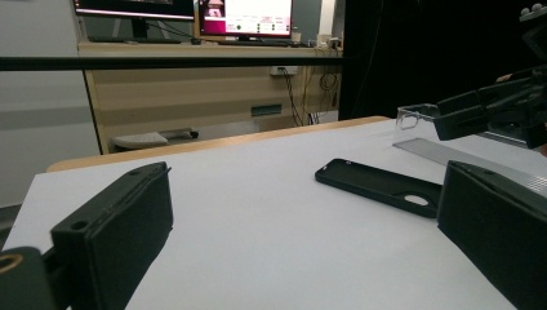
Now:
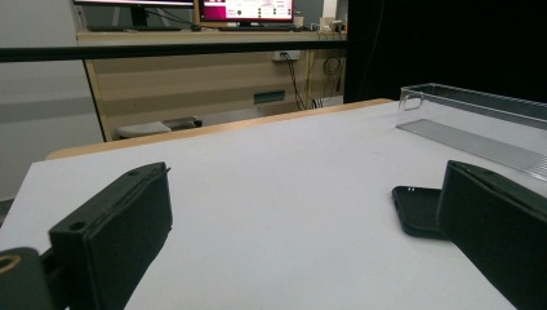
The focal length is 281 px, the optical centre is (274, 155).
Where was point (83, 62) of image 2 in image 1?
[83, 72]
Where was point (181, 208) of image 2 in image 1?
[185, 223]
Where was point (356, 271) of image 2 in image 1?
[358, 289]
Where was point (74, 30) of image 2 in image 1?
[75, 40]
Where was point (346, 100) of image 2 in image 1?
[341, 116]
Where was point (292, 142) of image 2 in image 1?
[292, 158]
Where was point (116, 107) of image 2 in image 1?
[114, 117]
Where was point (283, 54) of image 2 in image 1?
[280, 69]
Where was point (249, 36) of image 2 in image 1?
[248, 51]
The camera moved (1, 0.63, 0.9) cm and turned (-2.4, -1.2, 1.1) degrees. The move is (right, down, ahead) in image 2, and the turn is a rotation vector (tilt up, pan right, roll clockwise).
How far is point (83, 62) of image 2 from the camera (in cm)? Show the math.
Match in image 1: (83, 72)
Lens distortion: small
Corrected for the turn = (83, 72) rotated by (2.4, 1.2, -1.1) degrees = (87, 64)
Parallax in x = 87 - 83 = 4 px, too small to triangulate
Estimated depth: about 118.3 cm
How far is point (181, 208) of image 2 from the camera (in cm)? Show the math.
Match in image 1: (185, 223)
Lens distortion: small
Corrected for the turn = (185, 223) rotated by (2.4, 1.2, -1.1) degrees = (193, 212)
Parallax in x = 193 - 181 = 12 px
Pixels from centre = 193 - 274 = -81 px
Depth = (focal length * move right - pixels from centre * move ahead) / parallax = (281 * 1 - (-81) * 0.9) / 12 = (281 - (-72.9)) / 12 = 353.9 / 12 = 29.5 cm
